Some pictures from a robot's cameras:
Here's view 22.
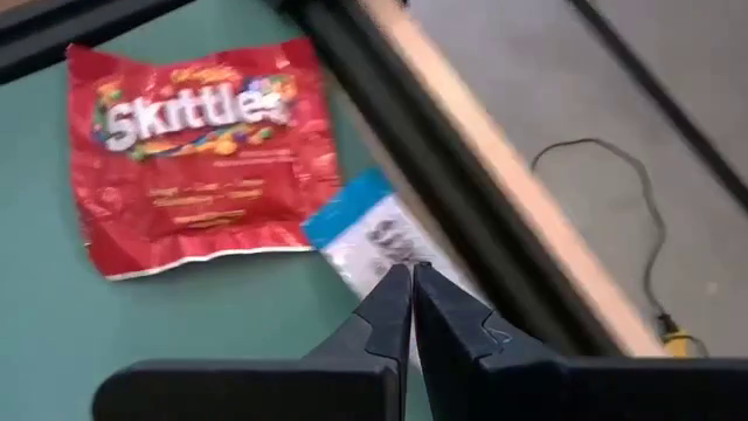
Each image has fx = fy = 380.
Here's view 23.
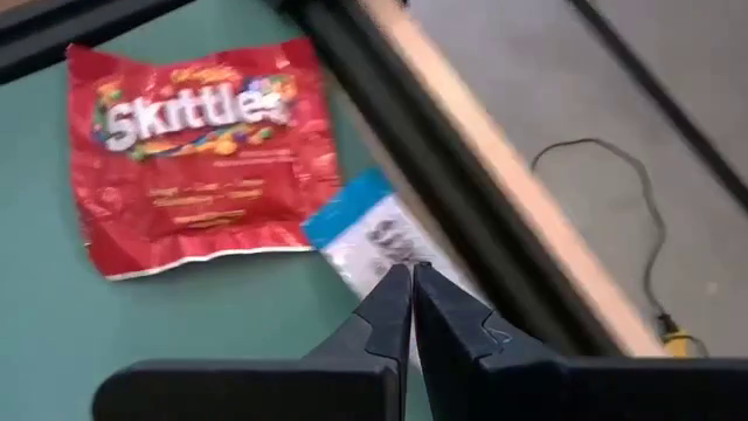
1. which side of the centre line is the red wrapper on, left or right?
left
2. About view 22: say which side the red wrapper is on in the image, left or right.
left
